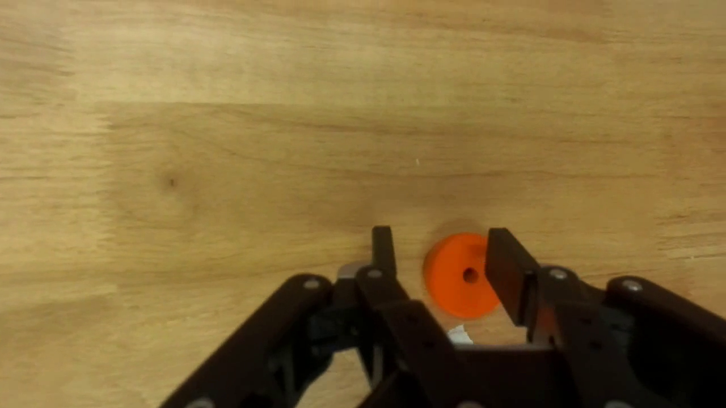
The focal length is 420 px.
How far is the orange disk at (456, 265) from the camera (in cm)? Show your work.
Physical span ≈ 3.7 cm
Edge pixels: (450, 235), (467, 320)
Span in pixels = √((467 - 450)² + (320 - 235)²) = 87 px
Depth = focal length × physical span / span in pixels = 420 × 3.7 / 87 = 17.9 cm
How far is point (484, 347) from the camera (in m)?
0.099
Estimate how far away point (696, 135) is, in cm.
21.4
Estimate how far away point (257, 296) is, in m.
0.173
